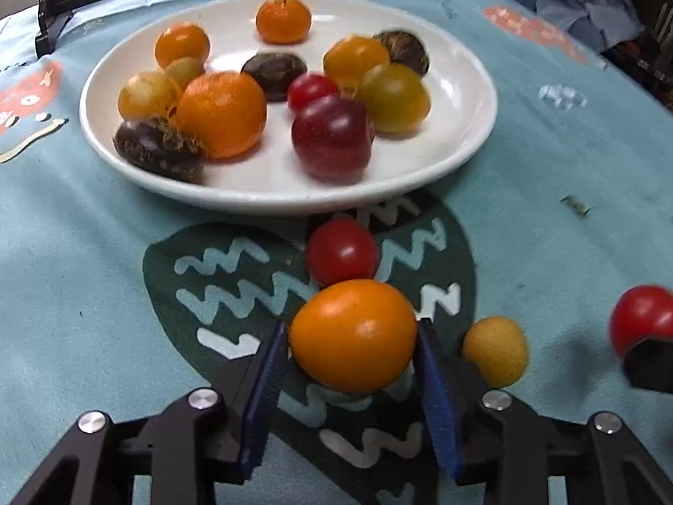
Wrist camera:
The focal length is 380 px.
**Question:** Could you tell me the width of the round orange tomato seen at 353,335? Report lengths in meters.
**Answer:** ~0.037 m

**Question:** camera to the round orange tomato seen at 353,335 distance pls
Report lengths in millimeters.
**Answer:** ~104 mm

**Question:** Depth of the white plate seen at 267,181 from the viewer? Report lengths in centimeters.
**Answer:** ~18.0 cm

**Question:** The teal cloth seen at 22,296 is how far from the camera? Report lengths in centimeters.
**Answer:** ~12.8 cm

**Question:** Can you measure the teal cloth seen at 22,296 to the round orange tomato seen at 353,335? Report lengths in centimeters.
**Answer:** ~15.5 cm

